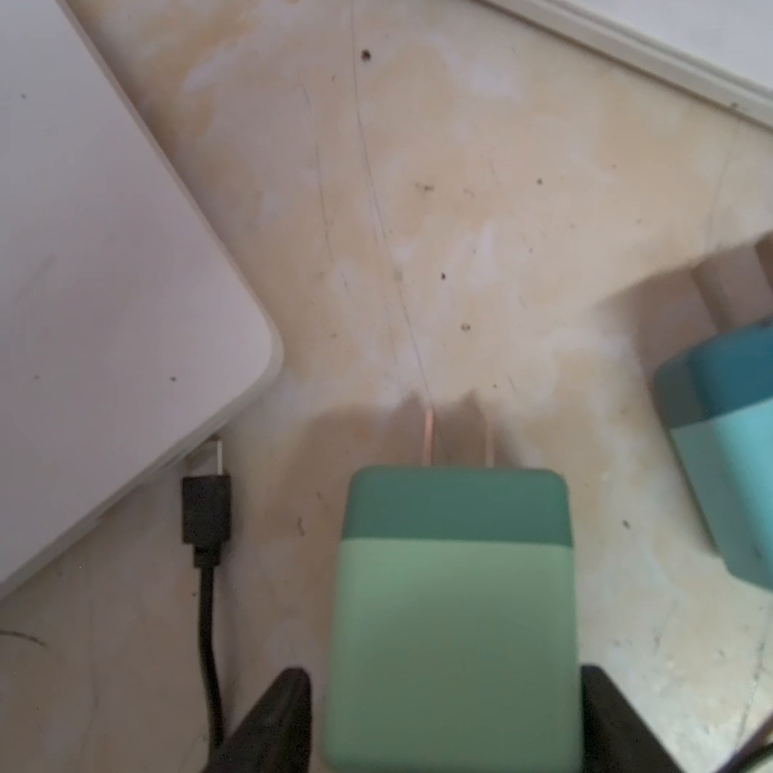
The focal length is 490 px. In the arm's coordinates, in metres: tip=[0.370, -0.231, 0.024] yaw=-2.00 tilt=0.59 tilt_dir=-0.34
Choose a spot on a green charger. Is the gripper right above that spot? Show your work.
Green charger: at (455, 627)
Going straight down, the gripper lands at: (435, 694)
Gap right in the picture ≈ 0.004 m
Gap up in the picture ≈ 0.016 m
Picture right, in the arm's axes = (cos(yaw), sin(yaw)) = (cos(-2.00), sin(-2.00)) = (-0.416, -0.909)
Picture up, in the arm's axes = (-sin(yaw), cos(yaw)) = (0.909, -0.416)
Move = gap right × picture right + gap up × picture up = 0.004 × (-0.416, -0.909) + 0.016 × (0.909, -0.416) = (0.013, -0.010) m
New position = tip + move = (0.370, -0.231) + (0.013, -0.010) = (0.383, -0.241) m
Distance to move = √(0.013² + (-0.010)²) = 0.016 m
Lined up (within 0.02 m)? 0.016 < 0.02, so yes
